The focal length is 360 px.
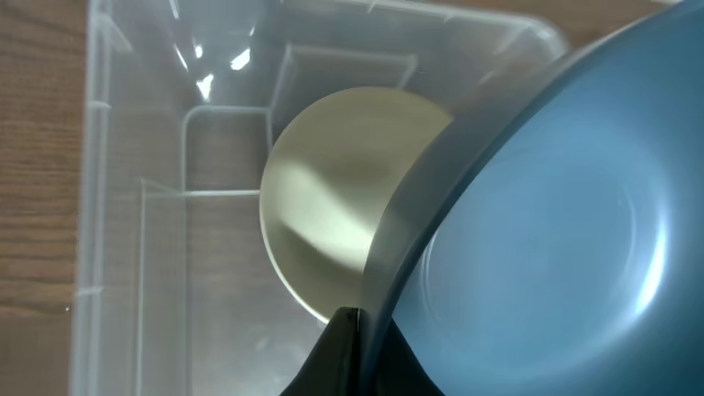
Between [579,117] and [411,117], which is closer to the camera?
[579,117]

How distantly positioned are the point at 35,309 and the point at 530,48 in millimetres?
385

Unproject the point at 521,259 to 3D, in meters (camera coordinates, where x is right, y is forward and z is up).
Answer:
(0.060, 0.128, -0.022)

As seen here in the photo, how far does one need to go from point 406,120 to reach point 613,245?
0.502 ft

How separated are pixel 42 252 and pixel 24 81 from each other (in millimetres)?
129

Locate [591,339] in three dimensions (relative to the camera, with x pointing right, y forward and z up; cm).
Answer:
(9.5, 14.1, -5.6)

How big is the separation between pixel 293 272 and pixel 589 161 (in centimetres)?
16.1

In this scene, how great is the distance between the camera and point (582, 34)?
44.5 centimetres

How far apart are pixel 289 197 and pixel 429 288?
0.12m

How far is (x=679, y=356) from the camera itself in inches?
5.54

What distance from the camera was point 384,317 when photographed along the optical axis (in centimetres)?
7.1

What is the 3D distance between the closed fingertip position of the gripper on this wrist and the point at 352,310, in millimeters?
8

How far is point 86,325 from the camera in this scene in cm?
14.5

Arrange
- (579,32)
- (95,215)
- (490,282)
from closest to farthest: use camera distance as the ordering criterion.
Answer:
1. (490,282)
2. (95,215)
3. (579,32)

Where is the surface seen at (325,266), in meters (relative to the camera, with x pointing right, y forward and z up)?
(-0.018, 0.224, -0.043)

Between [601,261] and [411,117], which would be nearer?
[601,261]

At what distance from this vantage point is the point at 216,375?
267 mm

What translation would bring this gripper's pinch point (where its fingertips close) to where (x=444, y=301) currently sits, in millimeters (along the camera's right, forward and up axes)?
(34, 34, -4)

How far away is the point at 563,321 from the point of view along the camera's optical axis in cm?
13.7

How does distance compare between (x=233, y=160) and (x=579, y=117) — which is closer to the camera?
(x=579, y=117)

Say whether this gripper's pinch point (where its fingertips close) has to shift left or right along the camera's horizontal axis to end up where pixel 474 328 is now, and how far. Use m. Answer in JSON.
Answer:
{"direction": "right", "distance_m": 0.046}

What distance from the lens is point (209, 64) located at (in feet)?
0.81

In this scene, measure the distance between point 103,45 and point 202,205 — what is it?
0.468 feet

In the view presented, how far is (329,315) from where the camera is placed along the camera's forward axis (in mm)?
214

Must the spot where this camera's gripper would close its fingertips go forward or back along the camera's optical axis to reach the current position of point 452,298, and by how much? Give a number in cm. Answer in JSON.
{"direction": "forward", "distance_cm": 3.4}

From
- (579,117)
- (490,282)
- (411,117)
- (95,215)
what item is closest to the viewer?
(579,117)

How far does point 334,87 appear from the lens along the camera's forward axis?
0.28 m
